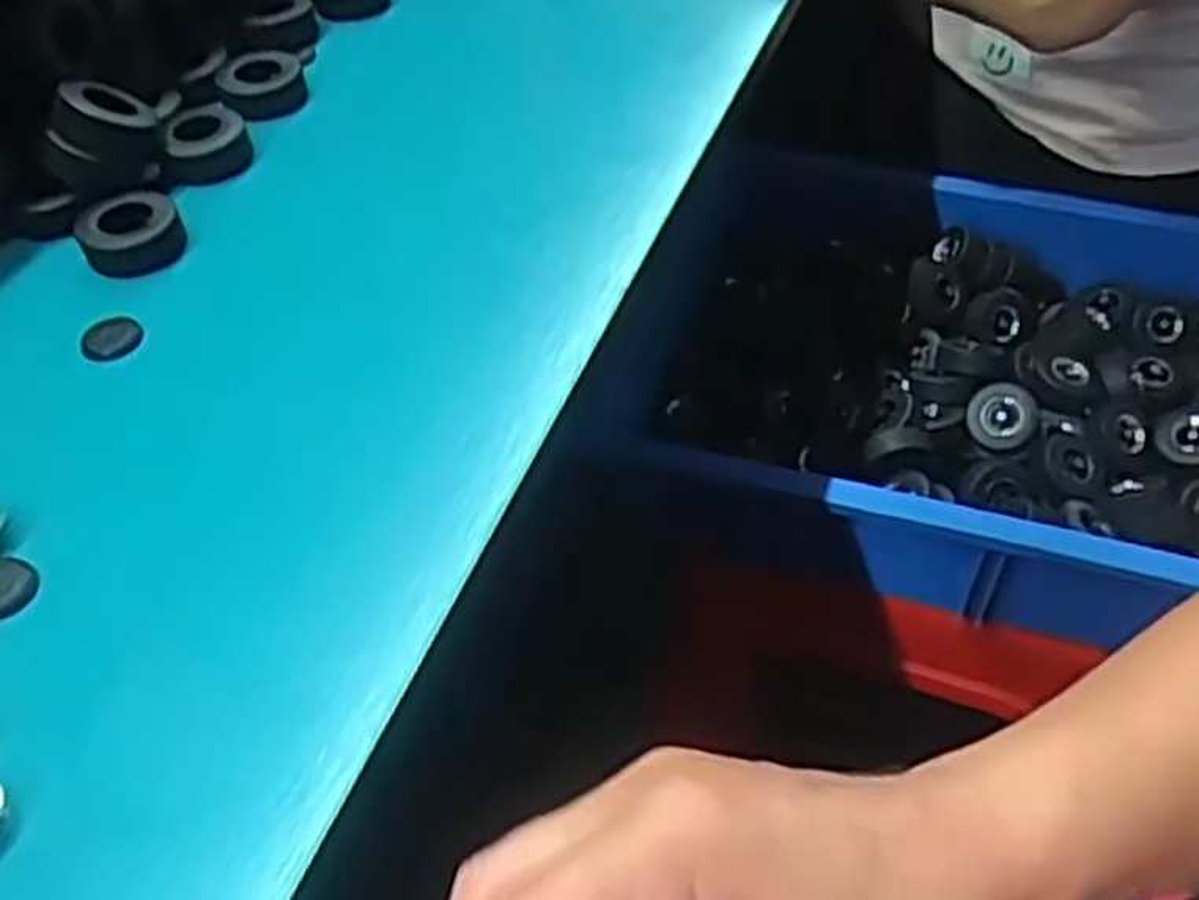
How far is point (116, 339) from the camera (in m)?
0.420
